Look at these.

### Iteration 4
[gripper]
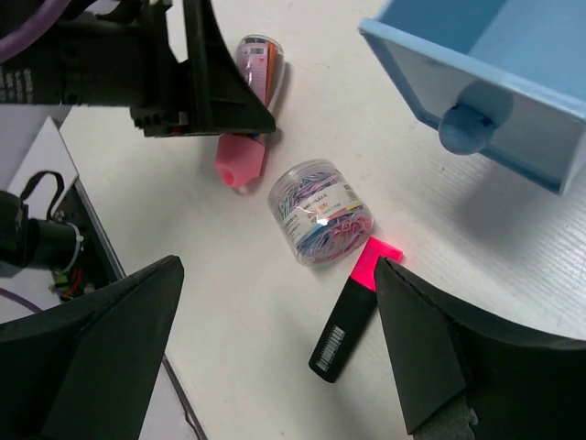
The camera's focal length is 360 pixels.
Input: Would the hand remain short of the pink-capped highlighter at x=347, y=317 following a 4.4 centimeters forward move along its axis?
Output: no

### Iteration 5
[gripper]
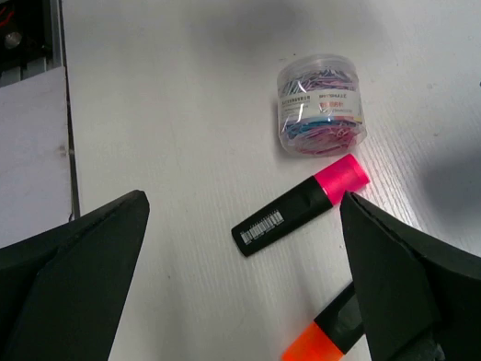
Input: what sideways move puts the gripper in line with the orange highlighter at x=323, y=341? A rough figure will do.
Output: 5 centimeters right
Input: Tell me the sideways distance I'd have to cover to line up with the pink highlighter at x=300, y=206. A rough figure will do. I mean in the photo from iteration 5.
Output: 4 centimeters right

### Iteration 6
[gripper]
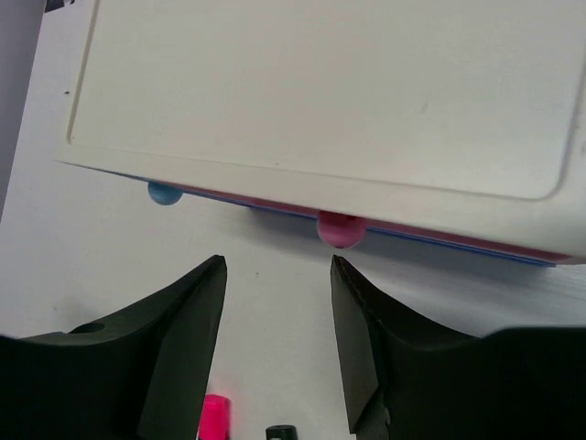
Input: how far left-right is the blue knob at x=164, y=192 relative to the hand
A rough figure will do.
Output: 6 centimeters left
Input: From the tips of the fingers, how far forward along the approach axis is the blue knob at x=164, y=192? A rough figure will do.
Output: ~5 centimeters

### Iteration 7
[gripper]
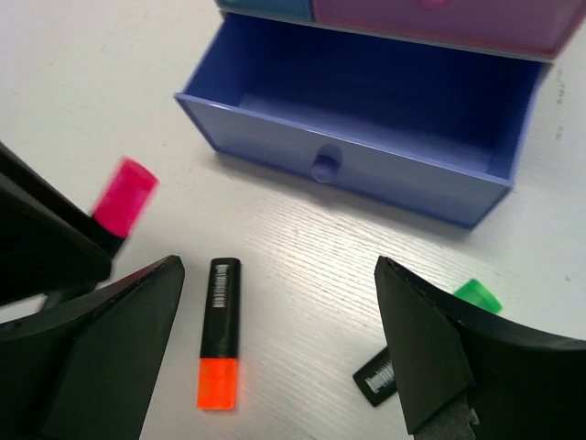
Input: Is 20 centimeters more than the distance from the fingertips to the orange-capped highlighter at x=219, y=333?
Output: yes
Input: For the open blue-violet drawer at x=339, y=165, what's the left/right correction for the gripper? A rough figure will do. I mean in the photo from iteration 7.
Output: 4 centimeters right
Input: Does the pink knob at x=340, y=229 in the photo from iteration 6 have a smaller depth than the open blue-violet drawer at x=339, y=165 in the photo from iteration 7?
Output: yes
